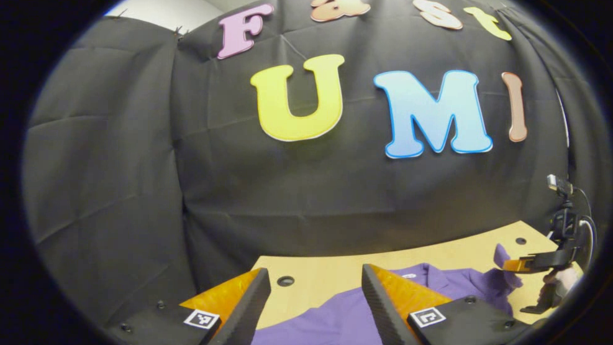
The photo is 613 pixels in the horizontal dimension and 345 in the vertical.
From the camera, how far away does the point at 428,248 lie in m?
0.587

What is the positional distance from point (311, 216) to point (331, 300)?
0.339m

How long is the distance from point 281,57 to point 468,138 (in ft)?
2.730

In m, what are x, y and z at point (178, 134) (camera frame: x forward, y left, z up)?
(0.858, 0.674, 0.228)

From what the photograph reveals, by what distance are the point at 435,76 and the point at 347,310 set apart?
3.029 ft

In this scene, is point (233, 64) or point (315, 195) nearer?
point (315, 195)

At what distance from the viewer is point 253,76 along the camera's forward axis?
740 millimetres

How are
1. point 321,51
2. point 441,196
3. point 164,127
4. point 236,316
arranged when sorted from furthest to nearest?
point 164,127, point 321,51, point 441,196, point 236,316

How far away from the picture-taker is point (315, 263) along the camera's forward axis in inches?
24.24

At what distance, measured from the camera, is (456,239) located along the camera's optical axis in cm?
57.3

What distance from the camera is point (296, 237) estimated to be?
0.700m

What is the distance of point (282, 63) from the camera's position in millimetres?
716

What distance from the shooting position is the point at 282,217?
703mm

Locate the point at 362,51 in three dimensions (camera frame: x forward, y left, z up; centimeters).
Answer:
(62.4, -21.5, 55.4)

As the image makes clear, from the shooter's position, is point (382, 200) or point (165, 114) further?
point (165, 114)

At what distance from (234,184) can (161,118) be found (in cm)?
62.4

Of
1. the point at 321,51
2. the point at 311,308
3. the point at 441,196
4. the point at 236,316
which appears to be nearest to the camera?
the point at 236,316

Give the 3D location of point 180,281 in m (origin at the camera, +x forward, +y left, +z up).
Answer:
(0.699, 0.657, -0.620)

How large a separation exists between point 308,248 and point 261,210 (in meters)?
0.243

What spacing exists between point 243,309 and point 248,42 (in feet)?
3.694

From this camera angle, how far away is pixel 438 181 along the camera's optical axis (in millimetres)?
565

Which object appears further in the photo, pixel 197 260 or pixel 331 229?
pixel 197 260

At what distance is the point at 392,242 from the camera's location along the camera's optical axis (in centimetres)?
62.7
